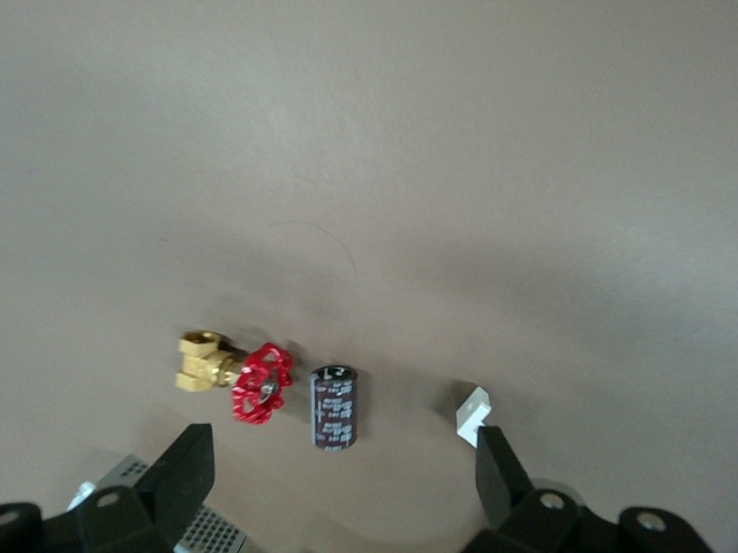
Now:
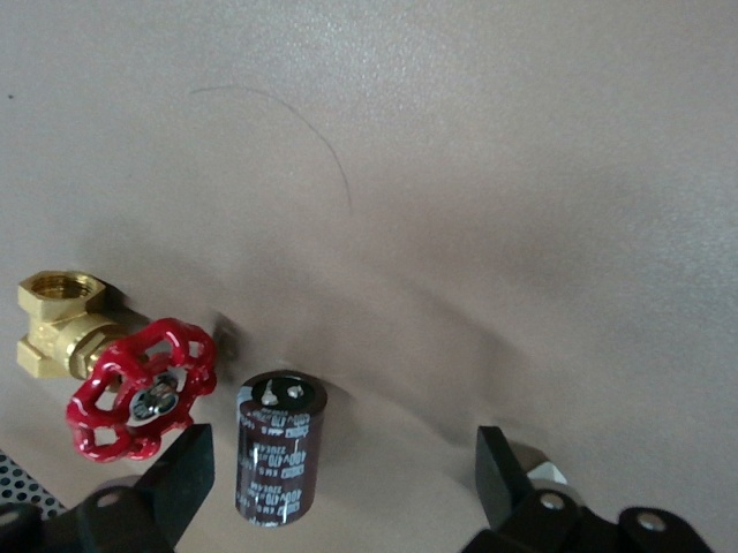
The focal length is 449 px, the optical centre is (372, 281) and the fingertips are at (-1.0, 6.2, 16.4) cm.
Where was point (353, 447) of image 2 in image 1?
[375, 402]
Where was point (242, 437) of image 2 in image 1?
[317, 398]
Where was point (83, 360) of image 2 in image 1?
[222, 374]
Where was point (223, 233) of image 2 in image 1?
[287, 295]
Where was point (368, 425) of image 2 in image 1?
[381, 387]
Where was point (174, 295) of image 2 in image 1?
[261, 335]
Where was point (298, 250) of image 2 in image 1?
[329, 298]
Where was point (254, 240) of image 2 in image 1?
[305, 296]
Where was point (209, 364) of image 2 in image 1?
[290, 367]
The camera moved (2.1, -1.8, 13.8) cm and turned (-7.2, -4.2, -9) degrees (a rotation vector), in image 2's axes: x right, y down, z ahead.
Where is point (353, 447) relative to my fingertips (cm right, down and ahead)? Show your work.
Match in image 1: (375, 402)
Lens distortion: small
Without the rotation = (375, 402) rotated by (7.2, 4.2, 9) degrees = (393, 345)
Shift in y = 345 - 447 = -102 px
Pixels from centre = 345 - 281 = 64 px
Depth = (focal length * move down - pixels from centre * move ahead) / shift = (449 * (-1.8) - 64 * 13.8) / (-102) = (-808.2 - 883.2) / (-102) = -1691.4 / (-102) = 16.6 cm
Right of the camera = (x - centre x) * depth / focal length = (353 - 372) * 16.6 / 449 = -0.7 cm
Down from the camera = (y - centre y) * depth / focal length = (447 - 281) * 16.6 / 449 = 6.1 cm
From the fingertips = (right, down, depth) - fingertips = (-0.7, 6.1, 16.6) - (-1.0, 6.2, 16.4) = (0.3, -0.1, 0.2) cm
Between the fingers? yes
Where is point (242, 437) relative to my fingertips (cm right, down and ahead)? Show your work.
Match in image 1: (317, 398)
Lens distortion: small
Without the rotation = (317, 398) rotated by (7.2, 4.2, 9) degrees = (338, 332)
Shift in y = 332 - 437 = -105 px
Pixels from centre = 332 - 281 = 51 px
Depth = (focal length * move down - pixels from centre * move ahead) / shift = (449 * (-1.8) - 51 * 13.8) / (-105) = (-808.2 - 703.8) / (-105) = -1512 / (-105) = 14.4 cm
Right of the camera = (x - centre x) * depth / focal length = (242 - 372) * 14.4 / 449 = -4.2 cm
Down from the camera = (y - centre y) * depth / focal length = (437 - 281) * 14.4 / 449 = 5.0 cm
From the fingertips = (right, down, depth) - fingertips = (-4.2, 5.0, 14.4) - (-1.0, 6.2, 16.4) = (-3.2, -1.2, -2.0) cm
Between the fingers? maybe
